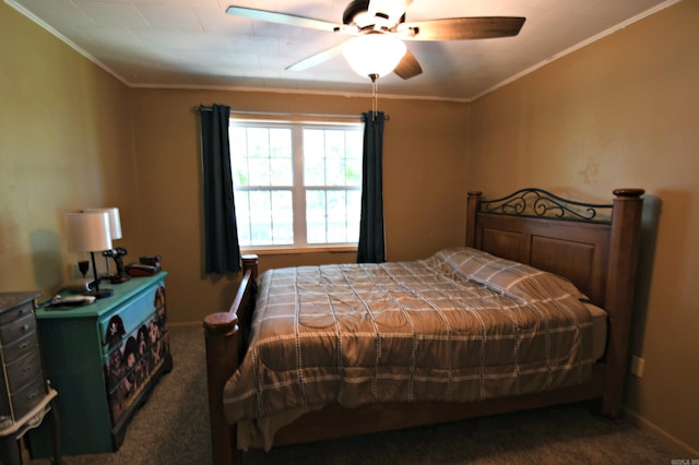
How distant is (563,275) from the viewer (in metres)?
2.18

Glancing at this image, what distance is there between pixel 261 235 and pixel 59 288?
1.72 metres

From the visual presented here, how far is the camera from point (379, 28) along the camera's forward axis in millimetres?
1452

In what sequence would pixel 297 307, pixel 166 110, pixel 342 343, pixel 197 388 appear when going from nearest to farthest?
pixel 342 343, pixel 297 307, pixel 197 388, pixel 166 110

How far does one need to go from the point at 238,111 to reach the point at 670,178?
3435 millimetres

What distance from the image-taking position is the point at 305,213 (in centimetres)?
342

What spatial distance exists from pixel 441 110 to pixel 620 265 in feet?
7.92

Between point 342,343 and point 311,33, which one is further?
point 311,33

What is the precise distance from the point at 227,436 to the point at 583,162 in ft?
9.34

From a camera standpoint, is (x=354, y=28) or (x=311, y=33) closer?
(x=354, y=28)

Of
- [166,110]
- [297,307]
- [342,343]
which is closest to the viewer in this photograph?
[342,343]

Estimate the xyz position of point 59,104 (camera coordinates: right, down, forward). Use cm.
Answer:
(-198, -88, 203)

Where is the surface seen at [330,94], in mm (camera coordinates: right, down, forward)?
(-208, -1502, 3232)

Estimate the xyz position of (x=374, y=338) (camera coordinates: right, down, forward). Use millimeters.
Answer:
(125, 543, 1517)

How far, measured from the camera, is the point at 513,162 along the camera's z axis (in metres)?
2.88

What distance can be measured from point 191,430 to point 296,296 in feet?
3.33

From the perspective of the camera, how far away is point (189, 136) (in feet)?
9.98

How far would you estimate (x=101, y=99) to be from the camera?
2.50 metres

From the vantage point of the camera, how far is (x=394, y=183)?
3.46 meters

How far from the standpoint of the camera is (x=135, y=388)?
1937 millimetres

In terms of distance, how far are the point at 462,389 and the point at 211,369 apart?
4.16ft

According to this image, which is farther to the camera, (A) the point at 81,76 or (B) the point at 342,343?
(A) the point at 81,76

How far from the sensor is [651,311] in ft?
5.98
